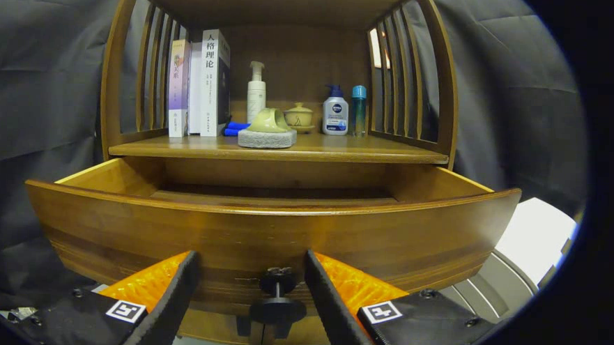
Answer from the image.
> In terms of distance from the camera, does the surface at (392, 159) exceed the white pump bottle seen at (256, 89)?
No
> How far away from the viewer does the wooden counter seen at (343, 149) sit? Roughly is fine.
321 millimetres
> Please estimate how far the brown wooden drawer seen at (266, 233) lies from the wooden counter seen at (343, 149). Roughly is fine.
213 millimetres
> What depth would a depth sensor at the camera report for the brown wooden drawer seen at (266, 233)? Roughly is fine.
141 millimetres
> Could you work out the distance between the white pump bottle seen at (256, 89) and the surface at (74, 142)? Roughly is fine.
739 millimetres
